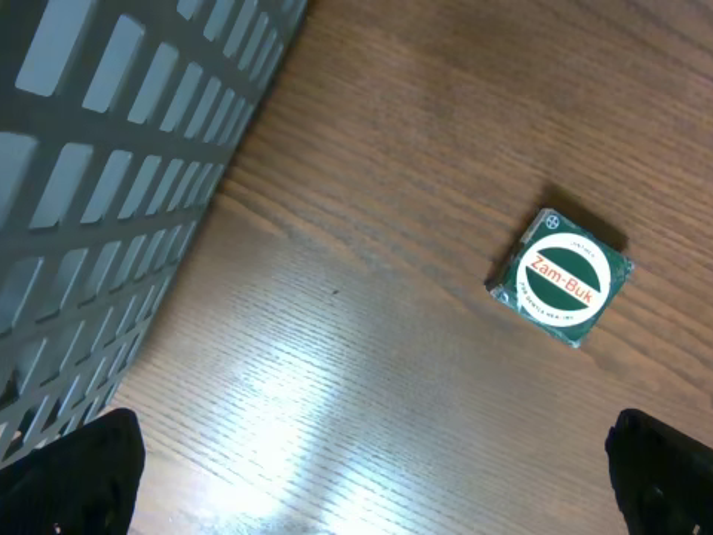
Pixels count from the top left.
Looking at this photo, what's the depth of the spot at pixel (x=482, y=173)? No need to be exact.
about 12 inches
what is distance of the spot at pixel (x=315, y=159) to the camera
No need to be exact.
about 12 inches
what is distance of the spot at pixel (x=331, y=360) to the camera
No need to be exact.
about 13 inches
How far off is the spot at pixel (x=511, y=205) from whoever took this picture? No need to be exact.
about 12 inches
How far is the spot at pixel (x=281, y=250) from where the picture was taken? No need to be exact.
about 13 inches
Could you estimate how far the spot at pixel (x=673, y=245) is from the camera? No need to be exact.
about 12 inches
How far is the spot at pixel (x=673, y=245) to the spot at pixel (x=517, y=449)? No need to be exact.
about 7 inches
